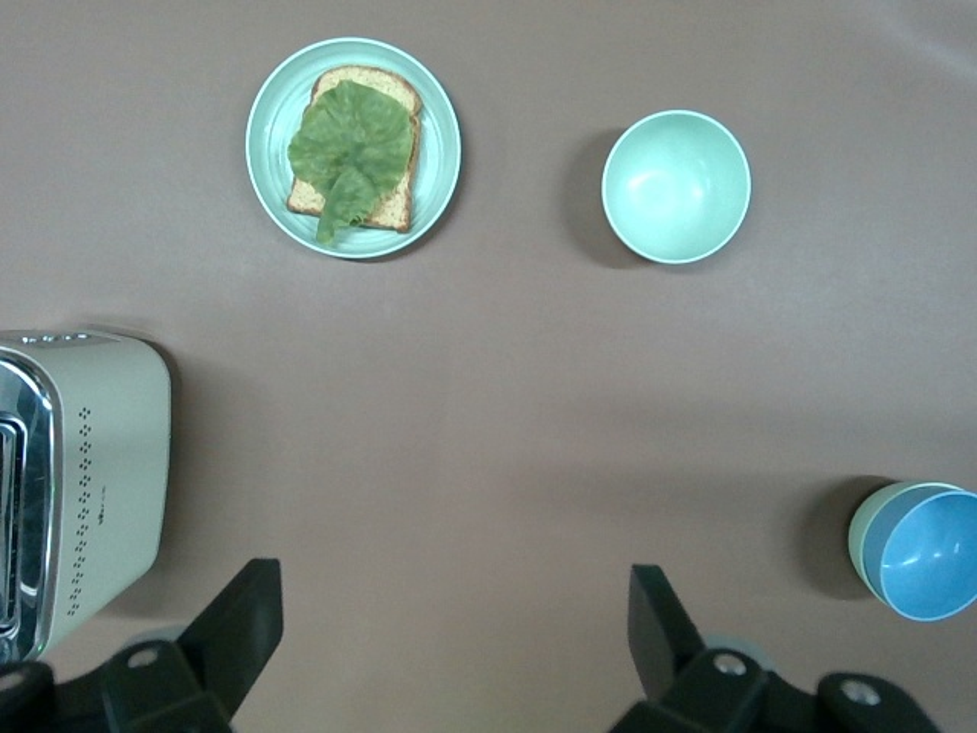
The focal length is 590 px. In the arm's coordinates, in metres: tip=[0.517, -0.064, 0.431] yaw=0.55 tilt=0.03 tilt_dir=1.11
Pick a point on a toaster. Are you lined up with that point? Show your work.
Toaster: at (83, 393)
Going straight down, the gripper lands at: (472, 404)
Error right in the image: about -0.292 m
Error up in the image: about 0.034 m
Image right, in the arm's axes = (cos(yaw), sin(yaw)) = (cos(0.55), sin(0.55)) = (0.853, 0.523)
Image up, in the arm's axes = (-sin(yaw), cos(yaw)) = (-0.523, 0.853)
Move = error right * image right + error up * image up = -0.292 * (0.853, 0.523) + 0.034 * (-0.523, 0.853) = (-0.267, -0.124) m
Target = tip + move = (0.517, -0.064) + (-0.267, -0.124) = (0.250, -0.188) m
Distance to move = sqrt((-0.267)^2 + (-0.124)^2) = 0.294 m
Lined up (within 0.02 m)? 0.294 >= 0.02, so no
